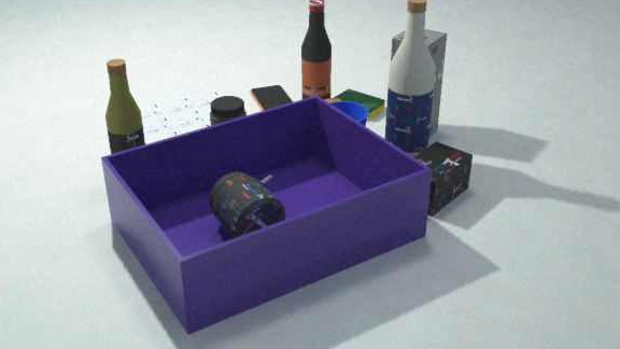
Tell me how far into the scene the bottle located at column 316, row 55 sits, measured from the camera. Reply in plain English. The bottle located at column 316, row 55 sits about 1.391 m away.
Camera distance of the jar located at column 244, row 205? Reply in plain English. I'd estimate 1.031 m.
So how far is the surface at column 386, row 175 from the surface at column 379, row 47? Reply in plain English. Best guess: 0.708 m.
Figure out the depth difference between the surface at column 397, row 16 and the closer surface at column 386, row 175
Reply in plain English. Looks like 0.827 m.
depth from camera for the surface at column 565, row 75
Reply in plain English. It's roughly 1.619 m from the lens.
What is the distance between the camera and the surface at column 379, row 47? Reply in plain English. Roughly 1.769 m from the viewpoint.
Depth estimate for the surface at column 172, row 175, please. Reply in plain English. It's about 1.156 m away.
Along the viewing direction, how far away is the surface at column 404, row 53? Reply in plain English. About 1.172 m.
